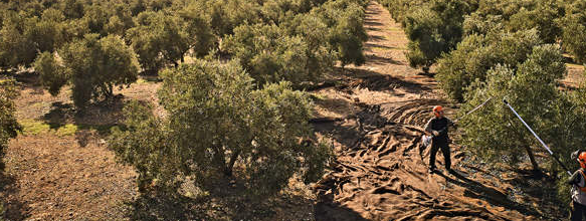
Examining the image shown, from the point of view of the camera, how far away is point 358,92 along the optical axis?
2814 centimetres

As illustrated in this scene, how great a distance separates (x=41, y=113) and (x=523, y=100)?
95.8 ft

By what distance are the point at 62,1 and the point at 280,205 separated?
250 ft

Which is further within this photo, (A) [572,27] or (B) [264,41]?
(A) [572,27]

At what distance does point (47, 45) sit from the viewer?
35.5m

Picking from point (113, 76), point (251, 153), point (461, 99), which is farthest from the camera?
point (113, 76)

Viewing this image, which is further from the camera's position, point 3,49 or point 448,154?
point 3,49

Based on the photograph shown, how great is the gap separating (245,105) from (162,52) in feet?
83.8

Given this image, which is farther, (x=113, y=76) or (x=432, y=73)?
(x=432, y=73)

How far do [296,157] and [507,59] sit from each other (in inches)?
622

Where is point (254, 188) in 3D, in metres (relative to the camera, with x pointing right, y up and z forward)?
(-1.33, -2.75, 12.78)

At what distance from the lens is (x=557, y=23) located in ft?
119

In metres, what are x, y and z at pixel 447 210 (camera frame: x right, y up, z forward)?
(5.61, -3.62, 12.70)

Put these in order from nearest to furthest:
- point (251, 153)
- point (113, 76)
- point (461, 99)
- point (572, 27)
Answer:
point (251, 153)
point (461, 99)
point (113, 76)
point (572, 27)

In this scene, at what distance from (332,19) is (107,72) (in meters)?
24.0

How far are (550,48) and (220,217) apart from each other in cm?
1935

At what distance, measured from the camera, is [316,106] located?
82.5ft

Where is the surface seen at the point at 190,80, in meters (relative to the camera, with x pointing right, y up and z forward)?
(-3.83, 1.12, 13.72)

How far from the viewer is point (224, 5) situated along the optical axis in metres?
53.9

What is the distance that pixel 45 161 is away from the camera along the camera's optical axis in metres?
18.6

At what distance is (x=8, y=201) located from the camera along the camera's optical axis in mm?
15052

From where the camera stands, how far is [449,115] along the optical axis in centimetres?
2250

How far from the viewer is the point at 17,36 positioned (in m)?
33.9
